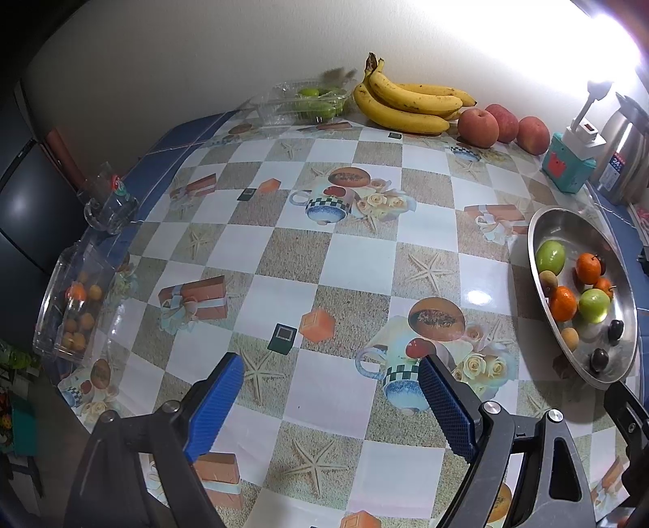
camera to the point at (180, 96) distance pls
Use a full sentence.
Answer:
Seen from the camera, the point at (180, 96) lies at a depth of 45.0 centimeters.
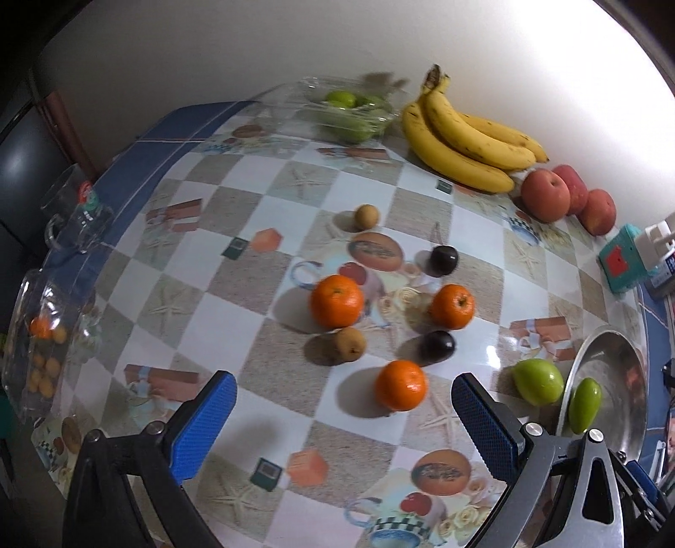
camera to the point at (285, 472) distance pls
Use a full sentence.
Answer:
Seen from the camera, the point at (285, 472) lies at a depth of 15.7 centimeters.
